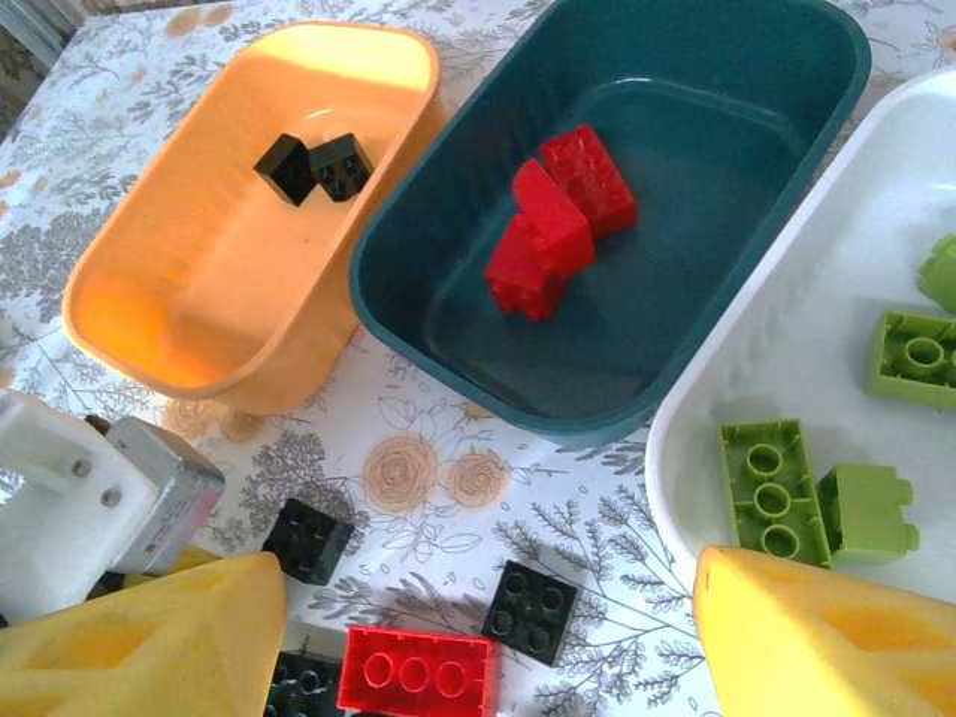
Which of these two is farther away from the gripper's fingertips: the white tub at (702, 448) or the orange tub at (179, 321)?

orange tub

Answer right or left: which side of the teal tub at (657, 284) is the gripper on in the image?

left

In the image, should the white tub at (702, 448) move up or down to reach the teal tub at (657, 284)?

up

